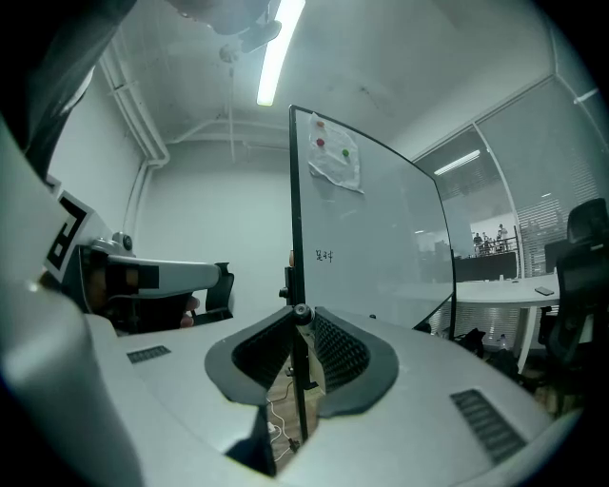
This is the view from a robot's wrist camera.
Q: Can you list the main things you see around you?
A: Whiteboard, office chairs, table, ceiling light, pipes
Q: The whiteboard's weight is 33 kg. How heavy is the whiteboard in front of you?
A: 33 kg
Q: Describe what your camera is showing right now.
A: A fisheye view of an office room shows a whiteboard with a paper pinned to it, a ceiling light, office chairs and a table, with the gripper's dark fingers in front.
Q: which is nearer, the point at (257, 230) or the whiteboard at pixel (370, 238)
A: It's the whiteboard at pixel (370, 238).
Q: Compute the depth of the point at (250, 274) in camera coordinates.
A: About 2.050 meters.
Q: nearer the camera? the point at (349, 176) or the point at (311, 282)
A: The point at (311, 282) is closest.
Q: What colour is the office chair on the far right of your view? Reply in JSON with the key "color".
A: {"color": "black"}
